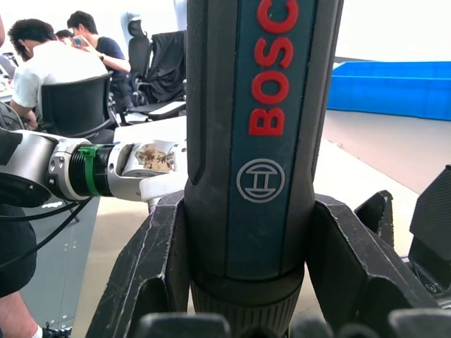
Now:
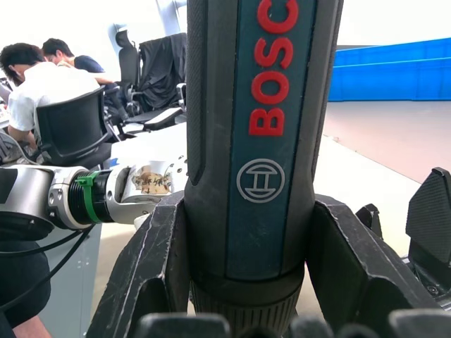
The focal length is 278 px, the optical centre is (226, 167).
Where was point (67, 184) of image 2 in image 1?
[69, 153]
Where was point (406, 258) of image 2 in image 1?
[406, 257]
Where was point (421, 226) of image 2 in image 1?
[426, 223]
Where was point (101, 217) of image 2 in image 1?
[100, 190]
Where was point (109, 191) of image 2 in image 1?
[111, 164]
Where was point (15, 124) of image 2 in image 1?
[18, 99]
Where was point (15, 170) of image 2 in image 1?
[20, 134]
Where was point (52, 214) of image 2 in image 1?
[51, 181]
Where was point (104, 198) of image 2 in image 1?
[105, 171]
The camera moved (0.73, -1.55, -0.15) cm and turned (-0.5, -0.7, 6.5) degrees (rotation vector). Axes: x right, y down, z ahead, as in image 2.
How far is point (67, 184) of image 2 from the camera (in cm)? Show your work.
In image 1: (69, 153)
Lens distortion: small
Without the rotation = (69, 153) rotated by (0.5, 0.7, -6.5) degrees = (73, 168)
Shift in y = 168 − 184 = -16 px
Pixels from centre = 168 − 167 = 1 px
Depth = (focal length × move down − pixels from centre × move ahead) / shift = (278 × (-1.55) − 1 × (-0.15)) / (-16) = (-430.9 − (-0.15)) / (-16) = -430.75 / (-16) = 26.9 cm
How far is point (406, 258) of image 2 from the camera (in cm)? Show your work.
In image 1: (406, 257)
Lens distortion: small
Without the rotation = (406, 257) rotated by (0.5, 0.7, -6.5) degrees = (419, 234)
Shift in y = 234 − 258 = -24 px
Pixels from centre = 234 − 167 = 67 px
Depth = (focal length × move down − pixels from centre × move ahead) / shift = (278 × (-1.55) − 67 × (-0.15)) / (-24) = (-430.9 − (-10.05)) / (-24) = -420.85 / (-24) = 17.5 cm
